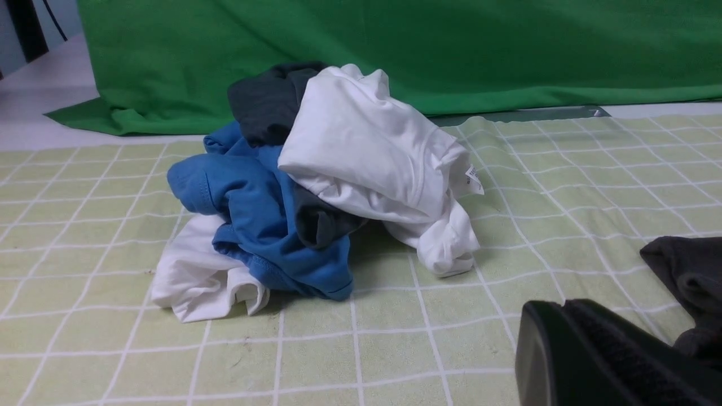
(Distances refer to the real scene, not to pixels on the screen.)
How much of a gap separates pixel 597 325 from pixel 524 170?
42.7cm

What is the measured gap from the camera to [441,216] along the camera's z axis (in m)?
0.382

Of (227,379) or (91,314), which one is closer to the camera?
(227,379)

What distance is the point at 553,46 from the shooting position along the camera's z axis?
2.051 feet

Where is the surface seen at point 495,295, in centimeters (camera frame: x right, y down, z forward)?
(9.2, 6.0, 35.2)

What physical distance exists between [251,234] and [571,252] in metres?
0.239

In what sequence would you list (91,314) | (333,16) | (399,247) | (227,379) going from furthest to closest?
1. (333,16)
2. (399,247)
3. (91,314)
4. (227,379)

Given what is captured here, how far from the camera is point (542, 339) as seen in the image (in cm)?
10.0

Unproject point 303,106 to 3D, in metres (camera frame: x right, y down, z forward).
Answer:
(-0.044, -0.077, 0.379)

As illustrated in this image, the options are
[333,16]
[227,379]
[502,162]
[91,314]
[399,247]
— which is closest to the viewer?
[227,379]

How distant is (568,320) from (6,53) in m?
1.230

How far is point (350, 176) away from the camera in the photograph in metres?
0.355

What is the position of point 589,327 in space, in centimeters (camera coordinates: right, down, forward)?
(4.5, 2.4, 10.1)

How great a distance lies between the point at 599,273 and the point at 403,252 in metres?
0.143

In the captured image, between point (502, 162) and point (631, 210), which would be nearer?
point (631, 210)

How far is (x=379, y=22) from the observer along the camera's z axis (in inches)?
23.63

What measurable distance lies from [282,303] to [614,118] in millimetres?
474

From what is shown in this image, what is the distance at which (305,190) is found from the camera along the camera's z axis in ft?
1.157

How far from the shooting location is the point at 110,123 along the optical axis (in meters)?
0.618

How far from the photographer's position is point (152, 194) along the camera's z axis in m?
0.480

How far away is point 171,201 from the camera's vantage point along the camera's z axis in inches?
18.40

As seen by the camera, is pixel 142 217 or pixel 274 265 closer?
pixel 274 265

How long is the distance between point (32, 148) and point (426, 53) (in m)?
0.465
